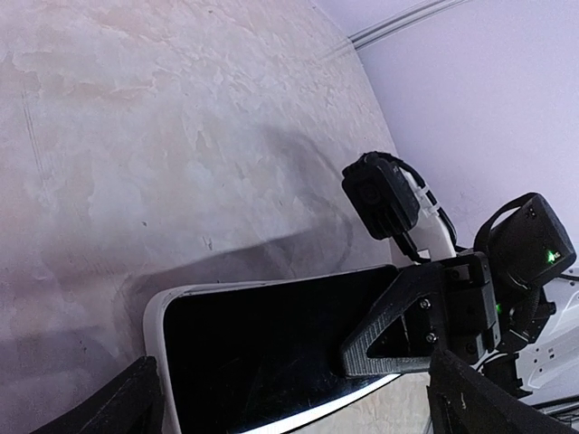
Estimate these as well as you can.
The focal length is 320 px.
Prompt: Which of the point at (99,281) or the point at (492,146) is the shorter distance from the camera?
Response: The point at (99,281).

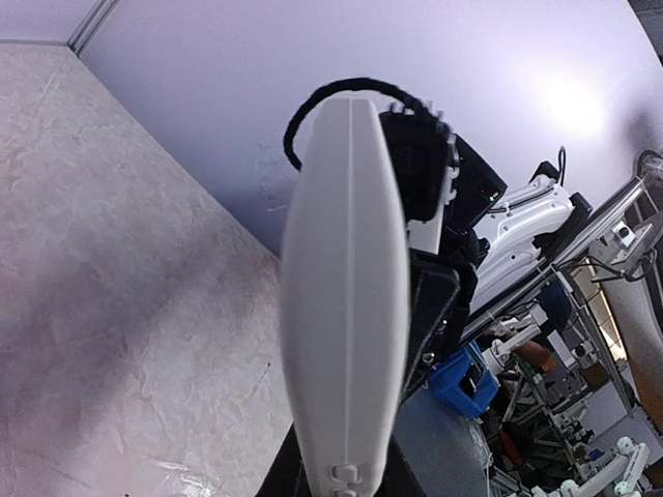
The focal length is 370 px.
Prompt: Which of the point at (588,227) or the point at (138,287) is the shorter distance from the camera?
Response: The point at (138,287).

